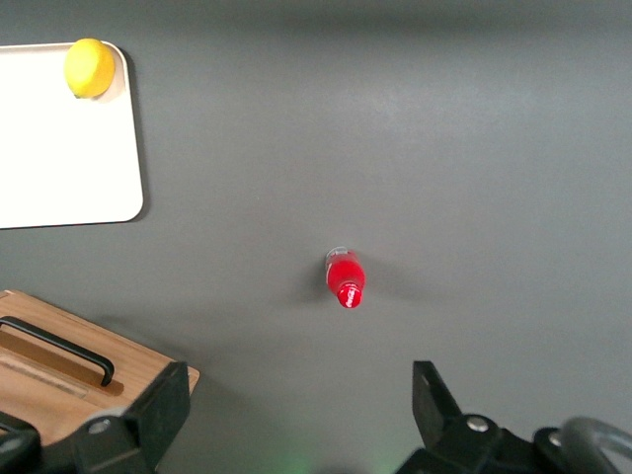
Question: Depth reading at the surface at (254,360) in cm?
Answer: 61.0 cm.

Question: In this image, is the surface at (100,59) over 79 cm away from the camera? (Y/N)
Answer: N.

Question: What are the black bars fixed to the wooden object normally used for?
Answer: Gripping and lifting or pulling it

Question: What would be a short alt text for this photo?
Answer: Gripper's view of items on a grey surface

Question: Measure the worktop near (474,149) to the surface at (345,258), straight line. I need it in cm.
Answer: 25.5 cm.

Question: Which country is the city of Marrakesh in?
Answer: Morocco

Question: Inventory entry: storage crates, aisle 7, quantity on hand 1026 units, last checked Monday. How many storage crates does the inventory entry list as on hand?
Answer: The entry lists 1026 units on hand.

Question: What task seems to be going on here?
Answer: A robot picking up or moving tabletop objects

